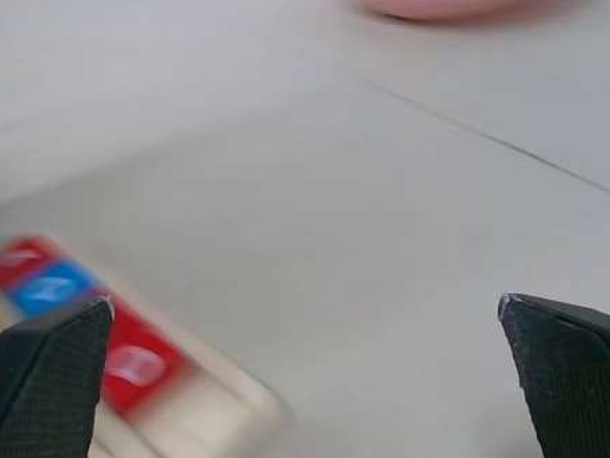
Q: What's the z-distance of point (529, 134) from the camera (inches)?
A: 11.1 inches
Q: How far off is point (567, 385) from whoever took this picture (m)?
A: 0.083 meters
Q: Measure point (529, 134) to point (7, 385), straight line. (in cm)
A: 27.2 centimeters
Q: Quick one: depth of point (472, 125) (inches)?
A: 11.6 inches
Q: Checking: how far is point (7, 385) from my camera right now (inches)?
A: 2.4 inches
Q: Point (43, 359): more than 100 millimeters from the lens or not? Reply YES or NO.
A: NO
